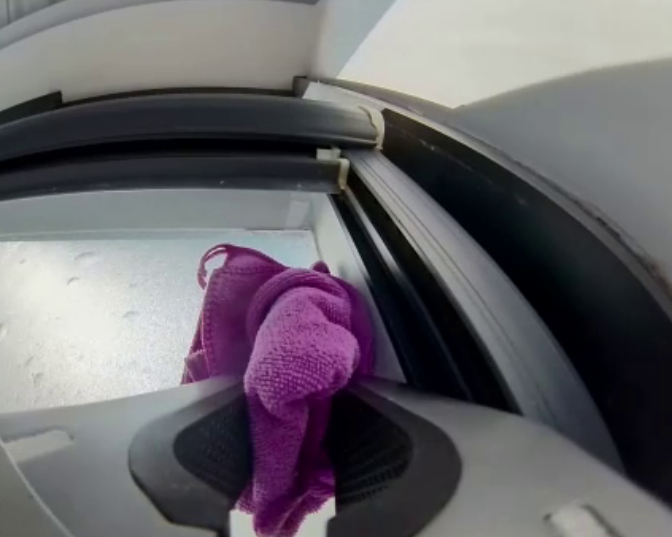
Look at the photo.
distance from camera to the spot at 166,67:
51 cm
distance from camera to the cloth at pixel 283,348:
8 cm
distance from camera to the spot at 351,115:
18 cm
distance from camera to the spot at 247,223:
21 cm
distance from camera to the spot at 135,332:
12 cm
